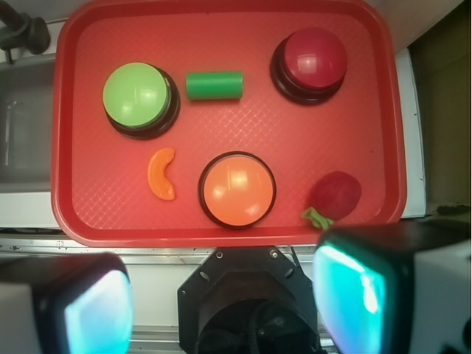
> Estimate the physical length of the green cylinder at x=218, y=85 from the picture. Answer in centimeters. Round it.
Best guess, 6 centimeters.
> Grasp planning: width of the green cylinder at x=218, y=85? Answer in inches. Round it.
My estimate is 1 inch.
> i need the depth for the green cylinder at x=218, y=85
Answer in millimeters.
Depth: 272 millimeters.
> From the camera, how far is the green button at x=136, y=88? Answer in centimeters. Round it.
Close to 26 centimeters.
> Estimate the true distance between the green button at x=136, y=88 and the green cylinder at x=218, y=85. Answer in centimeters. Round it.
Estimated: 9 centimeters.
